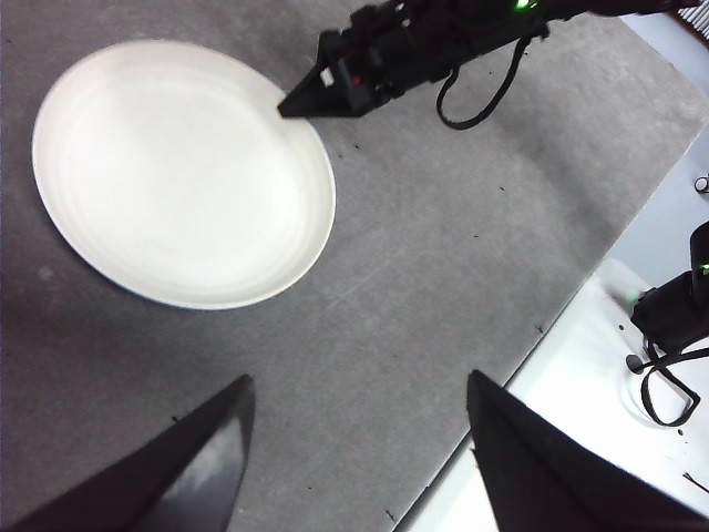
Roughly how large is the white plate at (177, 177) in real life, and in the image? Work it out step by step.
Actual size ≈ 22.9 cm
Opposite edges: (48, 94), (318, 257)
Size in the image = √((318 - 48)² + (257 - 94)²) = 315 px
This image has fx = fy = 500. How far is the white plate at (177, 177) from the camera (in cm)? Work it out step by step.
Distance = focal length × actual size / size in the image = 500 × 22.9 / 315 = 36.3 cm
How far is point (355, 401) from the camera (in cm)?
37.8
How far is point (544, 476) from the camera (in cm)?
7.9
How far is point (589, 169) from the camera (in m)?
0.61
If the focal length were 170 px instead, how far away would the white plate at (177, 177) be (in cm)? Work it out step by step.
Distance = focal length × actual size / size in the image = 170 × 22.9 / 315 = 12.4 cm
